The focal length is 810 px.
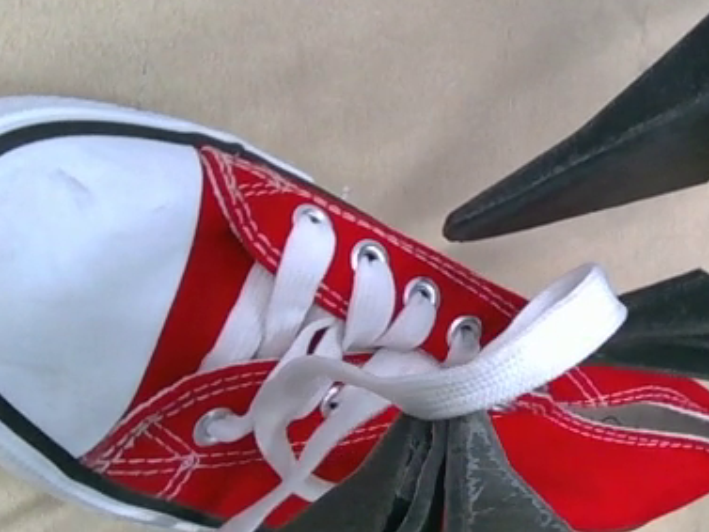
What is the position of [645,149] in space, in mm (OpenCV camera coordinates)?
(62, -25, 166)

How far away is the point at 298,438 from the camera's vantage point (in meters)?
0.191

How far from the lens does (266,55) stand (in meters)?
0.230

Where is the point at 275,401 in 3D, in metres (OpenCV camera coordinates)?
(-0.016, 0.029, 0.180)

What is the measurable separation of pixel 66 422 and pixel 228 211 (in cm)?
5.1

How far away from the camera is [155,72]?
0.214 m

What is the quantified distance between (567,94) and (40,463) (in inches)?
8.34

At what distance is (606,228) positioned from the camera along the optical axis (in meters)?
0.301

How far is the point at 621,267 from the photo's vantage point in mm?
305

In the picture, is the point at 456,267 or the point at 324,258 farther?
the point at 456,267

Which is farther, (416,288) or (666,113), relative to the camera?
(416,288)

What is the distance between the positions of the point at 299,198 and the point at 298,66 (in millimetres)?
65

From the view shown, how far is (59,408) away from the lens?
6.47 inches

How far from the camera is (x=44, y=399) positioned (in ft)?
0.533

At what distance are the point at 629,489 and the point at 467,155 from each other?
118 millimetres

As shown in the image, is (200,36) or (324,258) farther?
(200,36)

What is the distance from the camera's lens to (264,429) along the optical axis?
7.19 inches

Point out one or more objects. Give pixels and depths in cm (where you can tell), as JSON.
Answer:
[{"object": "white lace", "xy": [510, 363]}, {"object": "shoe", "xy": [113, 297], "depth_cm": 16.4}]
